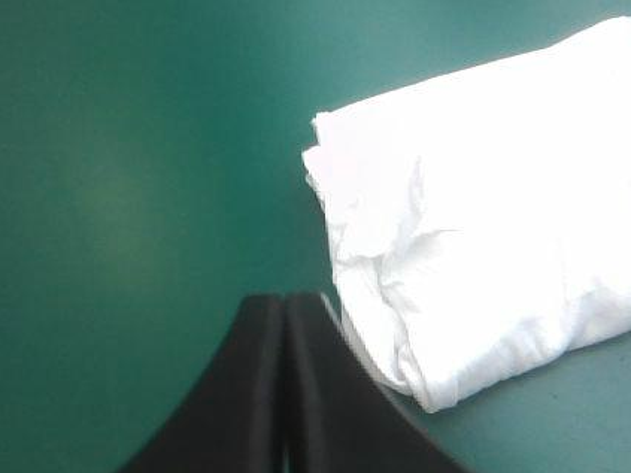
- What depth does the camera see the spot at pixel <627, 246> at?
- 406 mm
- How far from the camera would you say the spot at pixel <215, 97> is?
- 533 mm
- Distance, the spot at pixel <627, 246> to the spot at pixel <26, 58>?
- 468 mm
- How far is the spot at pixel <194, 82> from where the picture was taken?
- 542 mm
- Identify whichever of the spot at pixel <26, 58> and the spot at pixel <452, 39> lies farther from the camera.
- the spot at pixel <26, 58>
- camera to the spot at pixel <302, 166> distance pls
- 499 mm
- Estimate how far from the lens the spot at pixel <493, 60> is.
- 489 mm
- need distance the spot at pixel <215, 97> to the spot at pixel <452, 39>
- 174 mm
